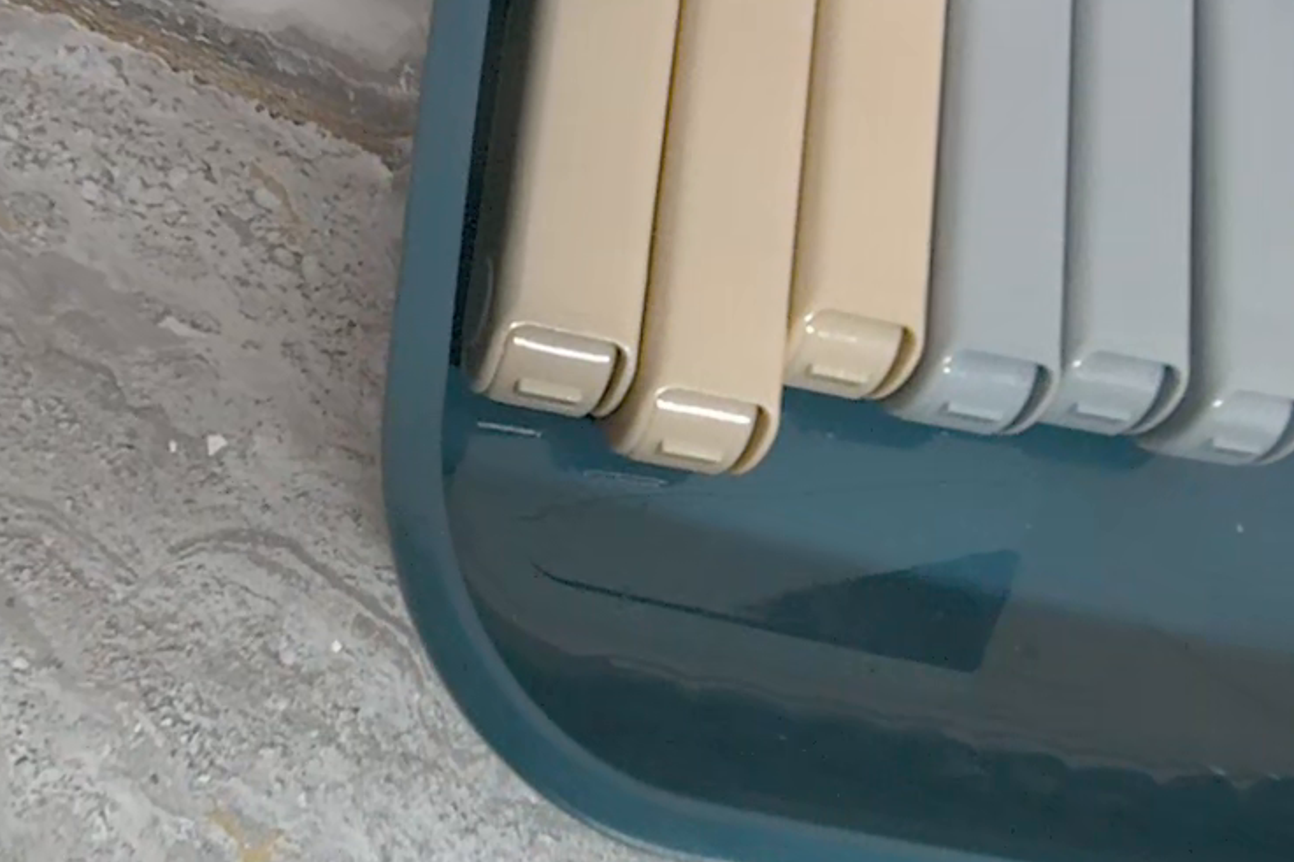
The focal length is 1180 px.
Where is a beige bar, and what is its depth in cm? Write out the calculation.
Position in the image: (701, 408)
Edges: (672, 64), (808, 84)
Apparent size = √((808 − 672)² + (84 − 64)²) = 137 px
True size ≈ 2.5 cm
Depth = focal length × true size / apparent size = 1180 × 2.5 / 137 = 21.5 cm
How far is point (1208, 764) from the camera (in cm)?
25.5
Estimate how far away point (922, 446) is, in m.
0.245
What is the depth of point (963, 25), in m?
0.224
